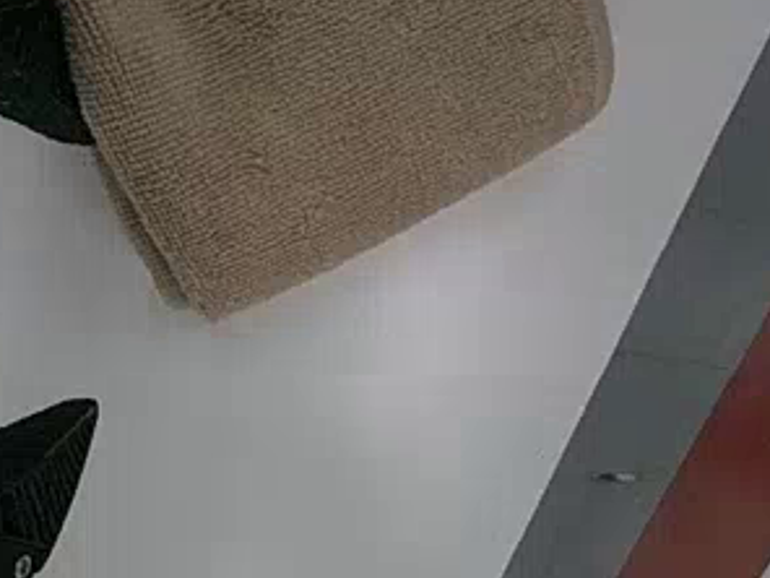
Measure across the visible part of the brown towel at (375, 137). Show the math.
Real size ≈ 16.4 cm
Endpoints: (94, 137), (563, 137)
Size in the image = 563 − 94 = 469 px
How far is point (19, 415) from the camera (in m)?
0.23
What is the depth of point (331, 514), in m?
0.30
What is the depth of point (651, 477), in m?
1.78
